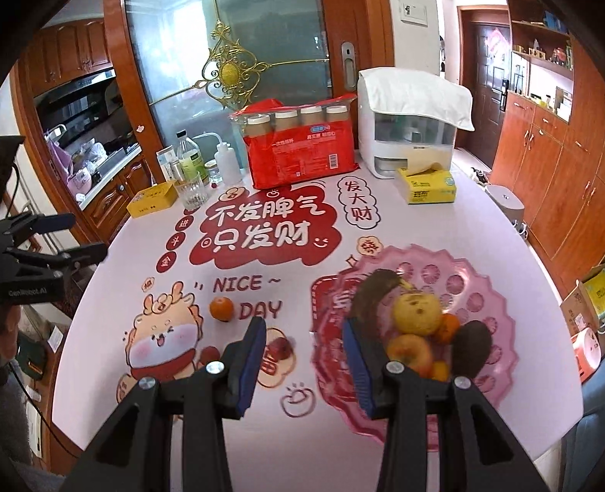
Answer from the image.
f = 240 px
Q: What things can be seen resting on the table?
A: The table holds a pink plate of fruit and vegetables, a red package, yellow boxes, bottles, a white container with a cloth on top, and a few small loose round items.
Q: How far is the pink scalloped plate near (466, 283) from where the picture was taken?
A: ~0.282 metres
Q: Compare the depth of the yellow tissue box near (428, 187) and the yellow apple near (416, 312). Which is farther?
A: The yellow tissue box
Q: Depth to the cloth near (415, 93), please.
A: ~0.407 metres
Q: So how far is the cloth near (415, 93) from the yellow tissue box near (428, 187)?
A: ~0.228 metres
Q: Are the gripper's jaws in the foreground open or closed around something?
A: The jaws are open and not holding anything.
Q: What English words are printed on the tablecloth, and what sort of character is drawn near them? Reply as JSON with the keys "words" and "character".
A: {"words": "NICE DAY", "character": "a smiling cartoon animal with horns"}
